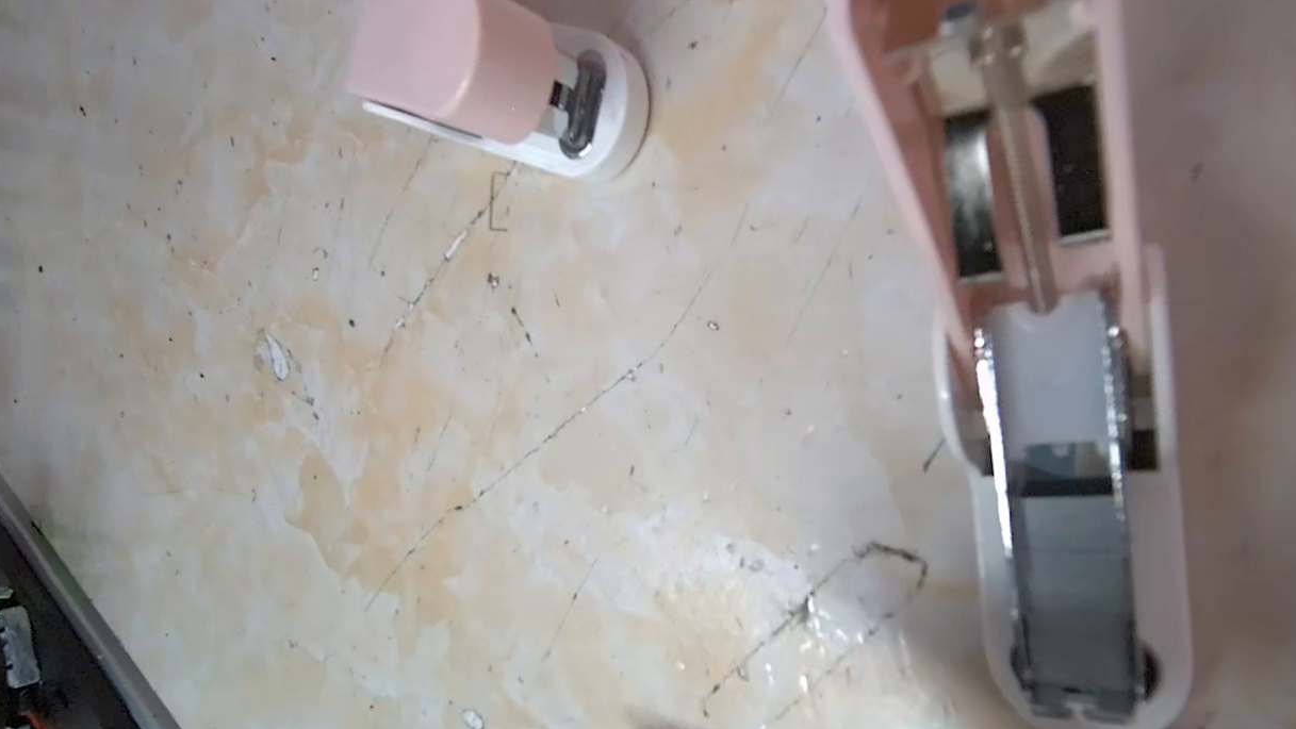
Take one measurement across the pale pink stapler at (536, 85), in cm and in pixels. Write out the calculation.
Real size ≈ 6.1 cm
Endpoints: (355, 25), (645, 122)
Apparent size = √((645 - 355)² + (122 - 25)²) = 306 px
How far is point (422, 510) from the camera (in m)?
0.195
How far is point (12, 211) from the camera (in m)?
0.344
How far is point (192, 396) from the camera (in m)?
0.261
